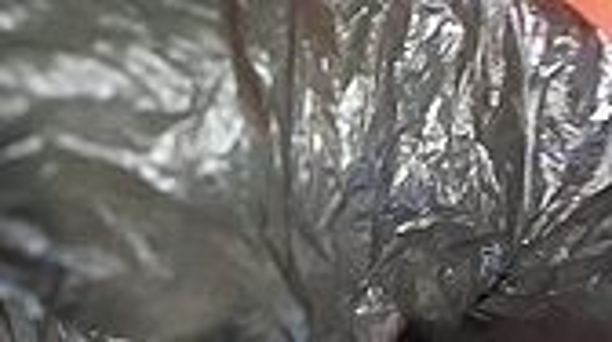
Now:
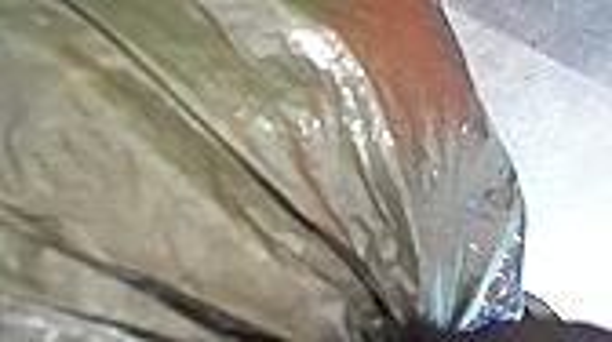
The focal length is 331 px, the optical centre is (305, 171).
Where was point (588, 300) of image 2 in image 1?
out of view
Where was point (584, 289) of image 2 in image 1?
out of view
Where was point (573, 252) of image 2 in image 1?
out of view
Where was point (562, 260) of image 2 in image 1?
out of view
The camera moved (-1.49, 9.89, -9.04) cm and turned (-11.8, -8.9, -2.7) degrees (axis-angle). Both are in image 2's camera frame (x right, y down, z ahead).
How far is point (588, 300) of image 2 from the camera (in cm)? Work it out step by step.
In image 1: out of view, so can't triangulate
Depth by eye ~ 74.0 cm
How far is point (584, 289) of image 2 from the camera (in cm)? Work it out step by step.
In image 1: out of view, so can't triangulate
Depth by eye ~ 72.5 cm
